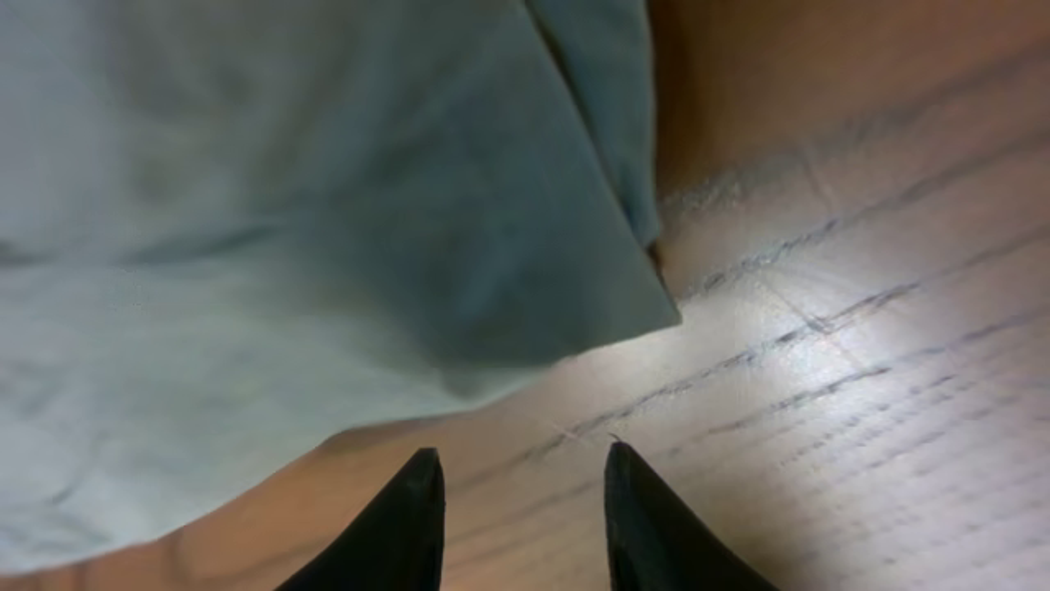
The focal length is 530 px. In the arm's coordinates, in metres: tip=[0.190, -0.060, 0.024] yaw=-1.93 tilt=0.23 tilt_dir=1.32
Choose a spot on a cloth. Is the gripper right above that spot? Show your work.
Cloth: pixel (330, 227)
Going straight down, the gripper lands at: (556, 368)
Offset right in the image ≈ -0.055 m
Offset up in the image ≈ 0.032 m
Image right, in the arm's axes = (cos(yaw), sin(yaw)) = (cos(-1.93), sin(-1.93)) = (-0.352, -0.936)
Image up, in the arm's axes = (-sin(yaw), cos(yaw)) = (0.936, -0.352)
Move = offset right · image right + offset up · image up = -0.055 · (-0.352, -0.936) + 0.032 · (0.936, -0.352) = (0.049, 0.040) m
New position = tip + move = (0.190, -0.060) + (0.049, 0.040) = (0.239, -0.020) m
Length of the move = √(0.049² + 0.040²) = 0.063 m
Lined up (within 0.02 m)? 0.063 ≥ 0.02, so no
